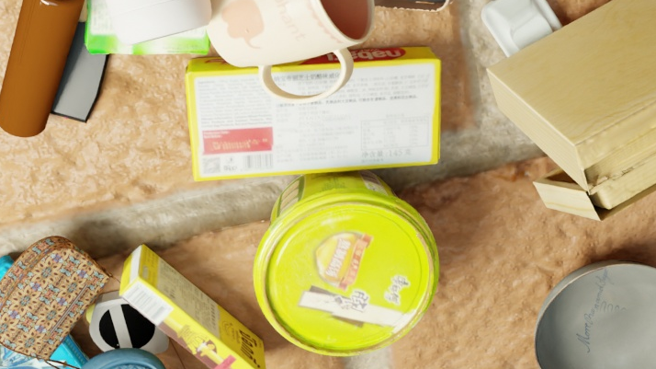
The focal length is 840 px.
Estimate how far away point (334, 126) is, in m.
0.658
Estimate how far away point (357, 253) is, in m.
0.643
